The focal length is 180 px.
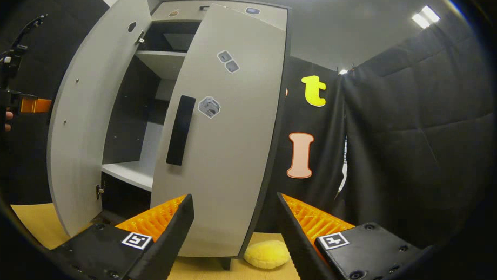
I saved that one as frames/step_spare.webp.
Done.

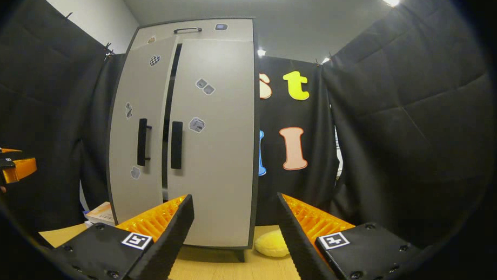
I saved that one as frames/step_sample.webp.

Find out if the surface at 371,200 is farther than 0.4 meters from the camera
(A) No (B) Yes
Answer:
B
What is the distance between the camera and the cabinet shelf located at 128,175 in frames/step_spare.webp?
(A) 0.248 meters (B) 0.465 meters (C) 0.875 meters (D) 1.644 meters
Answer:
B
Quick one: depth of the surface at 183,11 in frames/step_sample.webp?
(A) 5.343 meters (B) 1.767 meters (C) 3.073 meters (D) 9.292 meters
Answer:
B
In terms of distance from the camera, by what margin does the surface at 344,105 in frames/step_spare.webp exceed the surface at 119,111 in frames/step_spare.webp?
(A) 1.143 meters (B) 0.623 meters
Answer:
B
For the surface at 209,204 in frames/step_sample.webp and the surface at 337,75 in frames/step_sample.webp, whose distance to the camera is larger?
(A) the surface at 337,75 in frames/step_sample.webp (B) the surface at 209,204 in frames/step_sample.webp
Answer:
A
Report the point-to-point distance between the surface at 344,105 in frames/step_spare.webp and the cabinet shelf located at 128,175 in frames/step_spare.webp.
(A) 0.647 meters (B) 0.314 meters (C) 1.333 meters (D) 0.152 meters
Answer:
C
